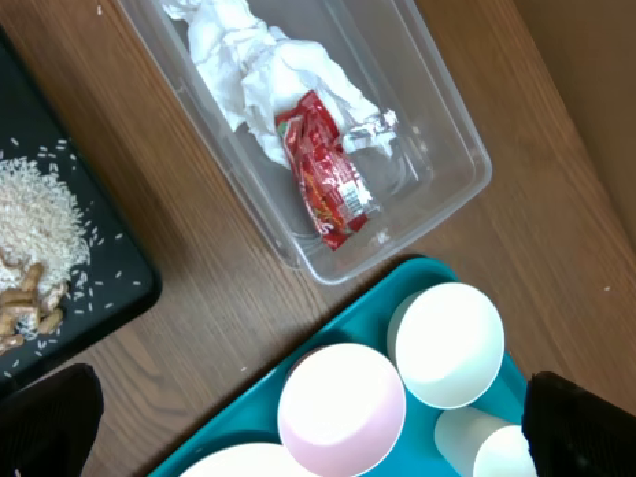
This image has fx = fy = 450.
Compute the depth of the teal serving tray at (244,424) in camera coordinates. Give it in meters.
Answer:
0.414 m
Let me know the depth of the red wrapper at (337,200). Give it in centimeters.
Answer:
41.3 cm
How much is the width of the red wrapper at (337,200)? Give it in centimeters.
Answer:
5.1 cm
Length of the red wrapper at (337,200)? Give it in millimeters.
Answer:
124 mm
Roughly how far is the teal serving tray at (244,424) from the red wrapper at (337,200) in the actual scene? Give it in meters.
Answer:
0.226 m
